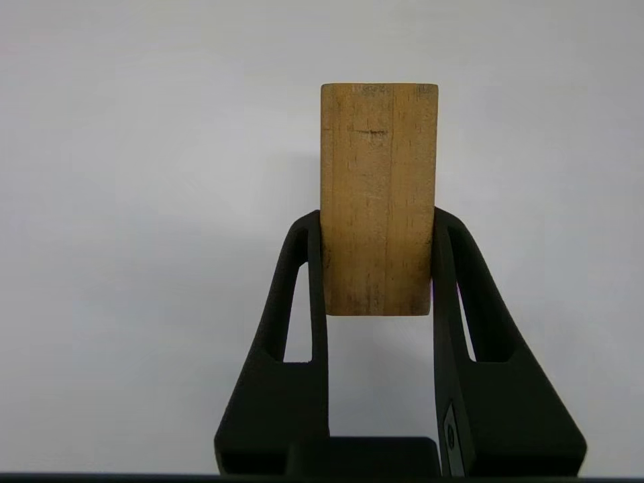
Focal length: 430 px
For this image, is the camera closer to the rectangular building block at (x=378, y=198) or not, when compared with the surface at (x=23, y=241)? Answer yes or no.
yes
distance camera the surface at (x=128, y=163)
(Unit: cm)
approx. 19.4 cm
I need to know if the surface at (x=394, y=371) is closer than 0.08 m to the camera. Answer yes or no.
no
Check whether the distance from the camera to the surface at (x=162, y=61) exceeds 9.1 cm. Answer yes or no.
yes
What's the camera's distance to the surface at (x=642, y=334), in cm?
approx. 18.7 cm
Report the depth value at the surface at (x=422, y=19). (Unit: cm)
approx. 19.7 cm
